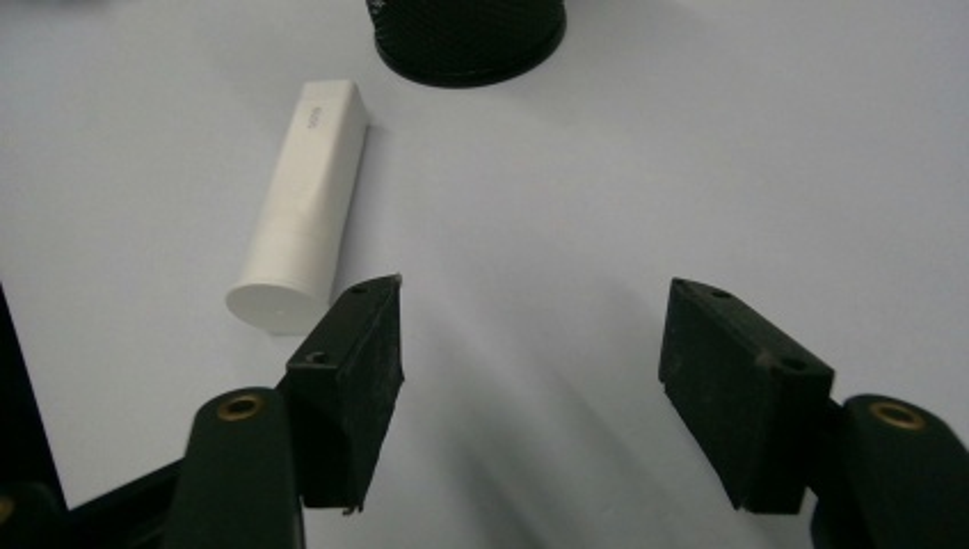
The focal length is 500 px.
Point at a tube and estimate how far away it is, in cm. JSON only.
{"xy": [305, 204], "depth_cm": 14.1}
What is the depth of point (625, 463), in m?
0.118
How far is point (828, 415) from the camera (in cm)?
6.6
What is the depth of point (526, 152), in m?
0.174
